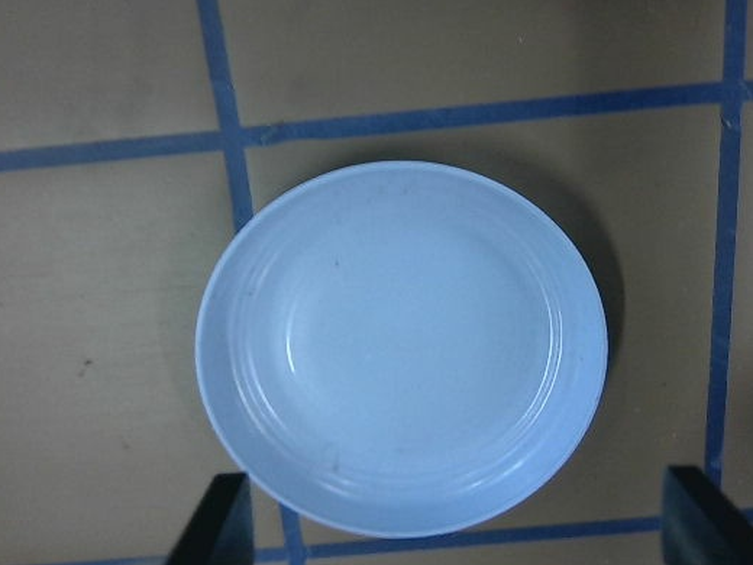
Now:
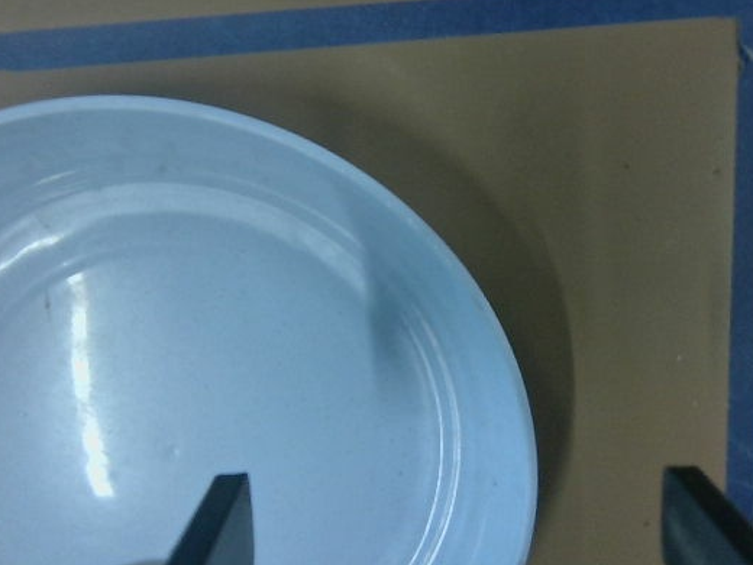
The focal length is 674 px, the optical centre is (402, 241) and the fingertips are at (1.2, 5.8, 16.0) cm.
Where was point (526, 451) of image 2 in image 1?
[601, 340]
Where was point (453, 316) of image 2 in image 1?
[563, 269]
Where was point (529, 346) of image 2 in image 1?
[603, 285]
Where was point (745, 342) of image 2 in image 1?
[722, 281]
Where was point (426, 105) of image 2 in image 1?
[549, 154]
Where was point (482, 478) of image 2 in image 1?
[574, 356]
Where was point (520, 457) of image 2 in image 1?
[597, 343]
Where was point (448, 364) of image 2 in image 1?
[557, 294]
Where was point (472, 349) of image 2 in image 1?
[571, 286]
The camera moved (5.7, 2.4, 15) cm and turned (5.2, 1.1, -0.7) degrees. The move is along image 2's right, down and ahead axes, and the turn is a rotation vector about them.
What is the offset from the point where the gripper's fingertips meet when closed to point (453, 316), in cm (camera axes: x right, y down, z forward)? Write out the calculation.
In image 1: (563, 269)
Lens distortion: small
Without the rotation = (563, 269) rotated by (-5.2, -1.1, 0.7) degrees = (550, 332)
Shift in x = 550 − 453 = 97 px
Pixels from centre = 550 − 402 = 148 px
Depth = (focal length × move right − pixels from centre × move ahead) / shift = (674 × 5.7 − 148 × 15) / 97 = (3841.8 − 2220) / 97 = 1621.8 / 97 = 16.7 cm
Right of the camera = (x − centre x) × depth / focal length = (453 − 402) × 16.7 / 674 = 1.3 cm
Down from the camera = (y − centre y) × depth / focal length = (316 − 241) × 16.7 / 674 = 1.9 cm
From the fingertips = (right, down, depth) − fingertips = (1.3, 1.9, 16.7) − (1.2, 5.8, 16.0) = (0.1, -3.9, 0.7) cm
Is that point where the fingertips would close? no
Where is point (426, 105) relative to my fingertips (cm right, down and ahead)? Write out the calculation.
In image 1: (549, 154)
Lens distortion: small
Without the rotation = (549, 154) rotated by (-5.2, -1.1, 0.7) degrees = (535, 218)
Shift in y = 218 − 105 = 113 px
Pixels from centre = 218 − 241 = -23 px
Depth = (focal length × move down − pixels from centre × move ahead) / shift = (674 × 2.4 − (-23) × 15) / 113 = (1617.6 − (-345)) / 113 = 1962.6 / 113 = 17.4 cm
Right of the camera = (x − centre x) × depth / focal length = (426 − 402) × 17.4 / 674 = 0.6 cm
Down from the camera = (y − centre y) × depth / focal length = (105 − 241) × 17.4 / 674 = -3.5 cm
From the fingertips = (right, down, depth) − fingertips = (0.6, -3.5, 17.4) − (1.2, 5.8, 16.0) = (-0.6, -9.3, 1.4) cm
Is that point where the fingertips would close? no
